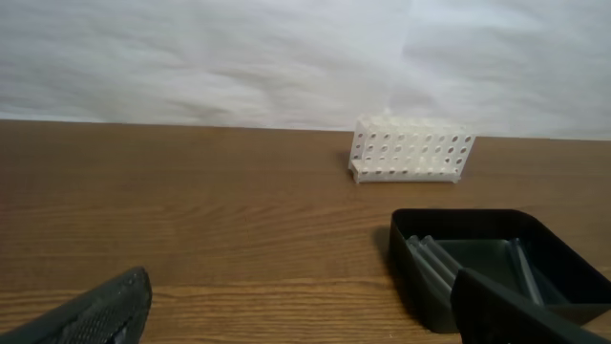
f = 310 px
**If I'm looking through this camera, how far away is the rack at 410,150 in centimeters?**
47.3 cm

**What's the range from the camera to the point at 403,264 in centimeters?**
32.0 cm

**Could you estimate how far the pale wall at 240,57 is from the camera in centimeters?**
55.8 cm

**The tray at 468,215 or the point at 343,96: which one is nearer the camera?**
The tray at 468,215

